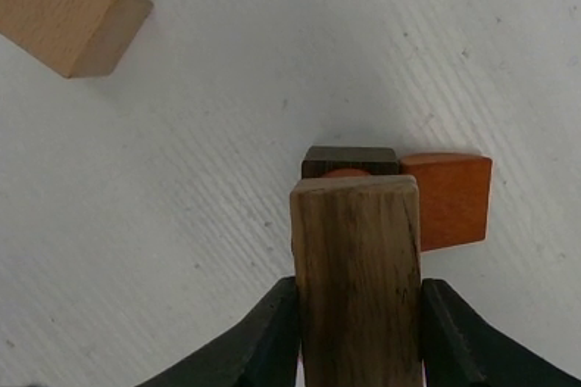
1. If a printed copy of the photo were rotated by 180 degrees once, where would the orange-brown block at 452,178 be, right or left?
Left.
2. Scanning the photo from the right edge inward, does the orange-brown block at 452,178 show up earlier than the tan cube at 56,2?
Yes.
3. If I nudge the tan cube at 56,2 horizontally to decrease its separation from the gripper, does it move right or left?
Right.
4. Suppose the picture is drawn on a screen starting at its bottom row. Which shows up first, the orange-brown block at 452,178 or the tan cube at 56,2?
The orange-brown block.
